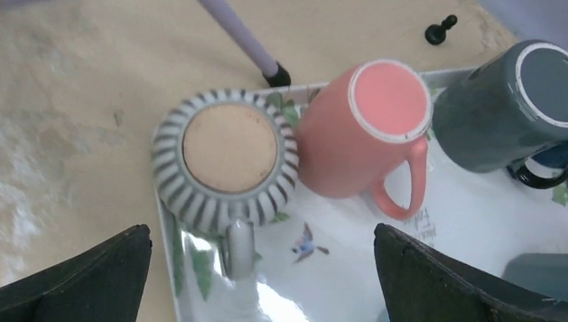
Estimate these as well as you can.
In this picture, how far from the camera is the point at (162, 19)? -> 0.341 metres or so.
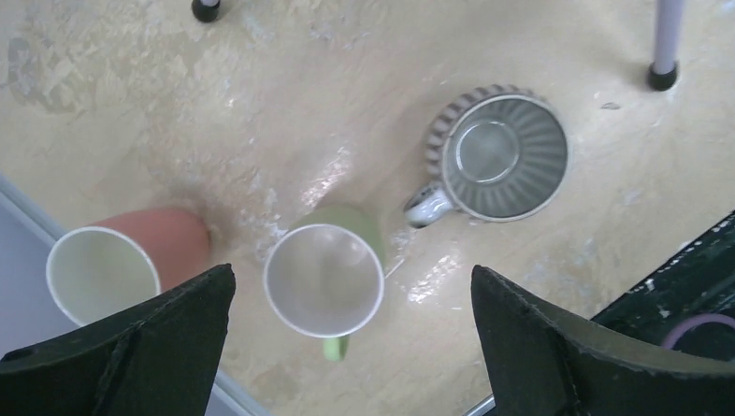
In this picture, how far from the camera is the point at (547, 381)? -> 0.084 metres or so.
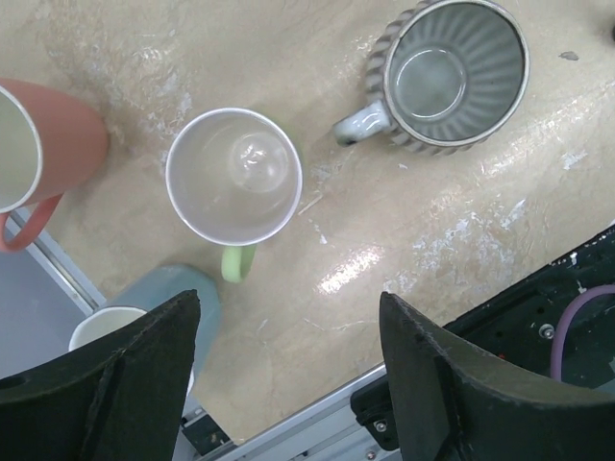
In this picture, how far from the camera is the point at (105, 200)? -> 0.354 metres or so.
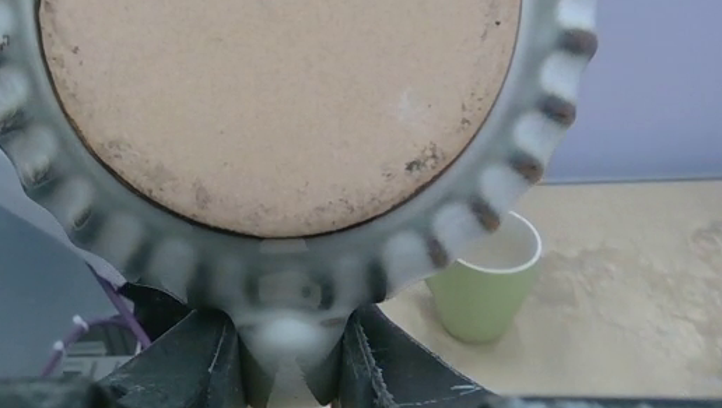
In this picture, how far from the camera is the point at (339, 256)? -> 0.087 metres or so.
